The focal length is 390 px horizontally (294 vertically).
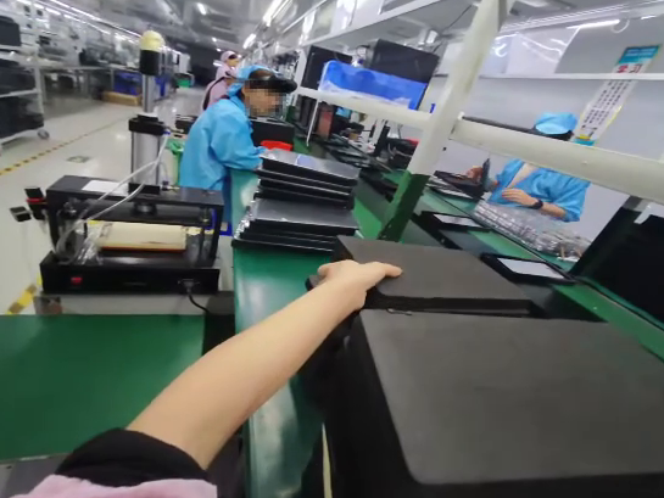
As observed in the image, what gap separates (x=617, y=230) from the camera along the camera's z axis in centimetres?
115.4

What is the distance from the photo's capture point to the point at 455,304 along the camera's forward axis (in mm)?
434

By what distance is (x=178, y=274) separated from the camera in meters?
0.970

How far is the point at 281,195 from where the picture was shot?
1021mm

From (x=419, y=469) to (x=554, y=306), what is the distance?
3.322ft

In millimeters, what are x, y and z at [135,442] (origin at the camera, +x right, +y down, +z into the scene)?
(-100, 129, 202)

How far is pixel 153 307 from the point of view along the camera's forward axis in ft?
3.343

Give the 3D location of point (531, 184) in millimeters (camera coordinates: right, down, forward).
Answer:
(1104, -471, 2090)

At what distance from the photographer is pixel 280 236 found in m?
0.962

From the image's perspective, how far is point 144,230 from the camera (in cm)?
99.6

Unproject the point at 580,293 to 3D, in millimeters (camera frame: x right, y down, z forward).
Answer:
(723, 172, 1096)

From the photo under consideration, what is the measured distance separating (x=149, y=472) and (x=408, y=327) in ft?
0.607

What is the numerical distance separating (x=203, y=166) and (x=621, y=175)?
155.1 cm

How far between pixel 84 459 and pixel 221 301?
2.775 feet

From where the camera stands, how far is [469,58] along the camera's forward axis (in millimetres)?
667

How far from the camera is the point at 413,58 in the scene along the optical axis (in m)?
2.078

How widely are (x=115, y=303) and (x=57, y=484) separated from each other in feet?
2.994

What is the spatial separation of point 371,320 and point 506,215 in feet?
4.981
